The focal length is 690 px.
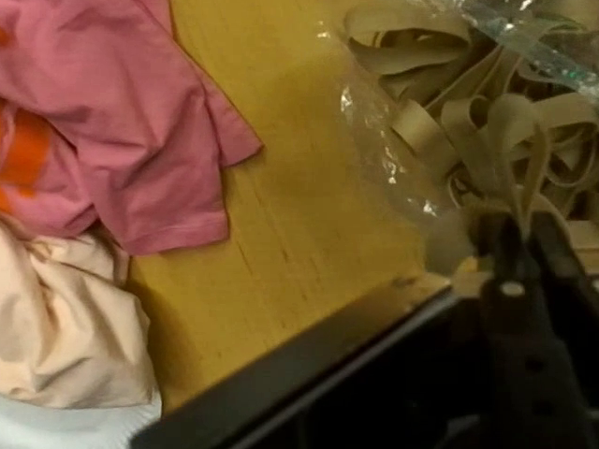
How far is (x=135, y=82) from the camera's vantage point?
1.423ft

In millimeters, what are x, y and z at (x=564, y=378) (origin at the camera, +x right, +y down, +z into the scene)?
(35, 21, 88)

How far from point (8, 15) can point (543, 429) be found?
1.413 ft

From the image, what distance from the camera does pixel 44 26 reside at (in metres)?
0.429

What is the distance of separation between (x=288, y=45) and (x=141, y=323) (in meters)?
0.230

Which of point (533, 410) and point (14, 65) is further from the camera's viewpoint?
point (14, 65)

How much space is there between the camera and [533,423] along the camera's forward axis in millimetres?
80

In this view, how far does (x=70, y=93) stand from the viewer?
42.0 centimetres

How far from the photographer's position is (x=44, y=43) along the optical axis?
427 millimetres

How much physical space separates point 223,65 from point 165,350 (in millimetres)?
245

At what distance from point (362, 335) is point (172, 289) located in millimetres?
446

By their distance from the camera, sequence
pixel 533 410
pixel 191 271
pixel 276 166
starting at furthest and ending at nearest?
pixel 191 271
pixel 276 166
pixel 533 410

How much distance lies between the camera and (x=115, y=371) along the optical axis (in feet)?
1.650

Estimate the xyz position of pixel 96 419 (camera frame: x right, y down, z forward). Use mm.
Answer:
(-168, 165, 626)

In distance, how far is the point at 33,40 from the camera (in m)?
0.428

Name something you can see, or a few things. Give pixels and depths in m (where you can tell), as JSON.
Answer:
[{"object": "tan elastic band", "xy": [512, 124]}, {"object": "white paper plate", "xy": [40, 442], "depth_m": 0.655}]

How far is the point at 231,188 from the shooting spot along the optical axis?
48.7cm

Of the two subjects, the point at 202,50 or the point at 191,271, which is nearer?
the point at 202,50
